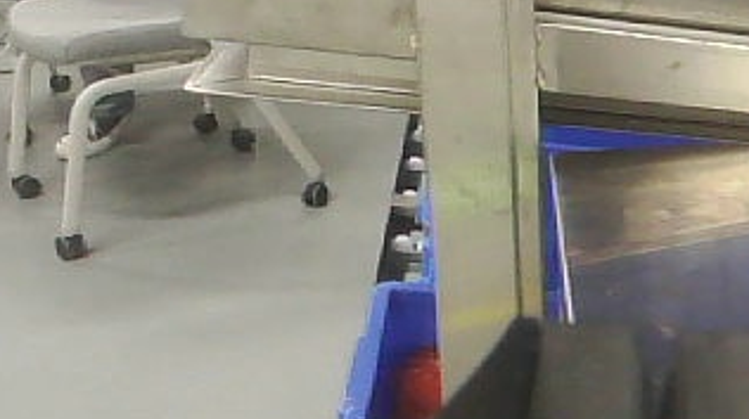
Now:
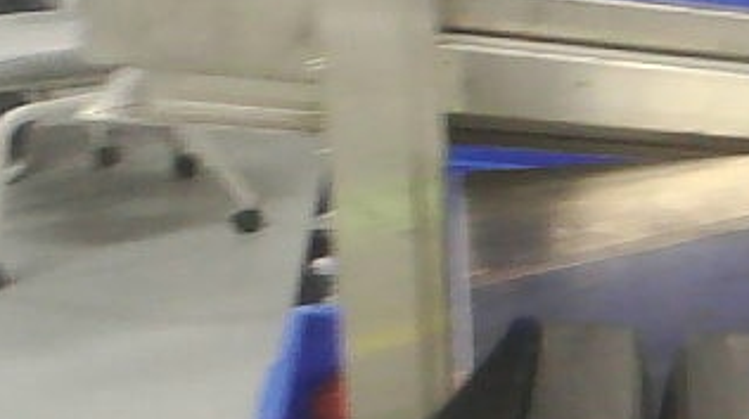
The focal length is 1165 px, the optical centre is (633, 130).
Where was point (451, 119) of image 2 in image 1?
[544, 98]
